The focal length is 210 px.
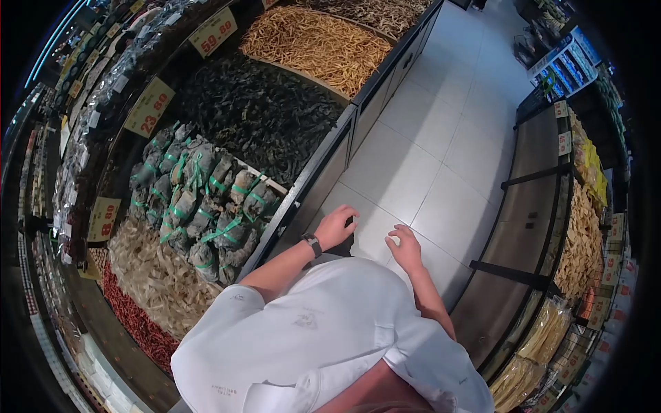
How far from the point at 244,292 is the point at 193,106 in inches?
25.77

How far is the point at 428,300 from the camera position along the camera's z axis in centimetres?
45.9

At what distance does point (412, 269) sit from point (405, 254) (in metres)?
0.045

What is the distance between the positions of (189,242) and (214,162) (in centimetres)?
27.3

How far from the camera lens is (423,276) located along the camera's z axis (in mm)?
500

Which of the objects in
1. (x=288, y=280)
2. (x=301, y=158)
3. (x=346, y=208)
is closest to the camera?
(x=288, y=280)

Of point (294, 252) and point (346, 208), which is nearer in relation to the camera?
point (294, 252)

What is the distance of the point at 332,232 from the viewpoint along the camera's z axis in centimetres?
52.2

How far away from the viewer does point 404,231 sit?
1.886 feet

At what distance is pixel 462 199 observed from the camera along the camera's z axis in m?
1.497

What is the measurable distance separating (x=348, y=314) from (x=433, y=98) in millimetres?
2024

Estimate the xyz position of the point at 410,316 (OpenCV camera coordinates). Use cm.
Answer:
(13.9, 16.4, 28.1)

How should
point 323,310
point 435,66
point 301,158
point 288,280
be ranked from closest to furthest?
point 323,310, point 288,280, point 301,158, point 435,66

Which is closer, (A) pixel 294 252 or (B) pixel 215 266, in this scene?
(A) pixel 294 252

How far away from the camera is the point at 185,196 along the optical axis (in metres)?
0.524

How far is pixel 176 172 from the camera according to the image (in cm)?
53.9

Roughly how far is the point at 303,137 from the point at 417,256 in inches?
20.08

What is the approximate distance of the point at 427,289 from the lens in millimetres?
476

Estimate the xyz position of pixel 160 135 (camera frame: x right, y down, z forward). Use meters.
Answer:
(-0.611, -0.286, 0.586)

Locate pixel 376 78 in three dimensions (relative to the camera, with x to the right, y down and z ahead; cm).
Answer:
(21.4, -52.7, 69.8)

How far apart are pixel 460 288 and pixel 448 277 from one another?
0.166m

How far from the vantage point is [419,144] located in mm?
1539

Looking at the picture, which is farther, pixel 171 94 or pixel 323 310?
pixel 171 94
